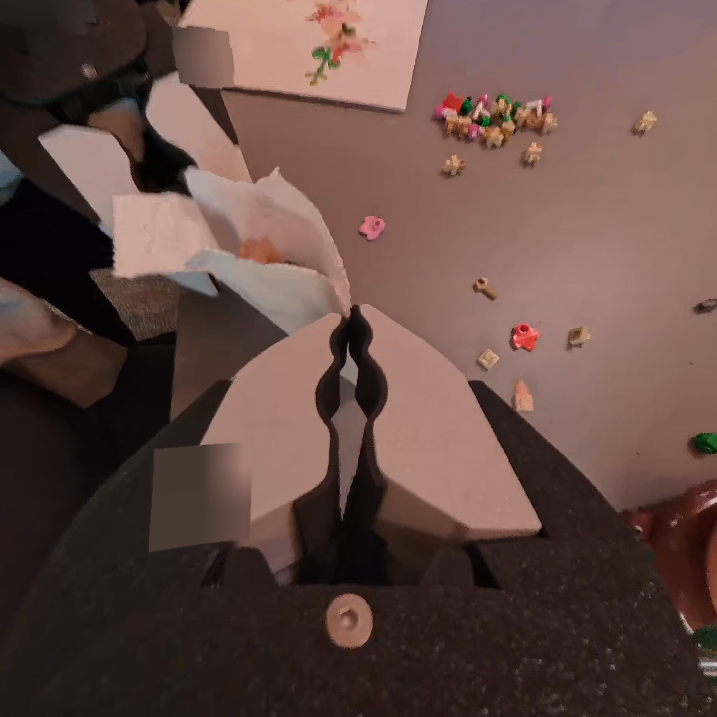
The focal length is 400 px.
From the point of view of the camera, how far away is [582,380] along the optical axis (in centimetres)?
21.2

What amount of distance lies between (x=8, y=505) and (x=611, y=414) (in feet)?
1.151

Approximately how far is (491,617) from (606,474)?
7.18 inches

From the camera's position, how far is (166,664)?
0.046 meters

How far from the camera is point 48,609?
0.177ft

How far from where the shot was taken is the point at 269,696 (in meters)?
0.044

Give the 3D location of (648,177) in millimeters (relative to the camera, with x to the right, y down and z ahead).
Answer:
(183, -115, 248)

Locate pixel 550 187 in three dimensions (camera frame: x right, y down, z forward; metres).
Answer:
(0.120, -0.108, 0.247)

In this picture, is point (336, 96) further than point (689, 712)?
Yes

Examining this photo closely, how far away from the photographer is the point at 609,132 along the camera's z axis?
25.9cm

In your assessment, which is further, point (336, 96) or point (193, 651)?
point (336, 96)

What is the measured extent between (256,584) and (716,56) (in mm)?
426

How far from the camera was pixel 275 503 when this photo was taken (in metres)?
0.068

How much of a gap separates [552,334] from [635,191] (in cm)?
11.5

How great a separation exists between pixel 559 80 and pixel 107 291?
42.09 inches

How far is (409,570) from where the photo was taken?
7.25 inches

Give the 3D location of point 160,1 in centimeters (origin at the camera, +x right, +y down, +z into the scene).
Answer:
(-39.3, -71.0, 75.7)

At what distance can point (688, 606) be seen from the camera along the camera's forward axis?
16.0 centimetres

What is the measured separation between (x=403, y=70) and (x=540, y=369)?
8.95 inches

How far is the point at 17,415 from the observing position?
10.78 inches
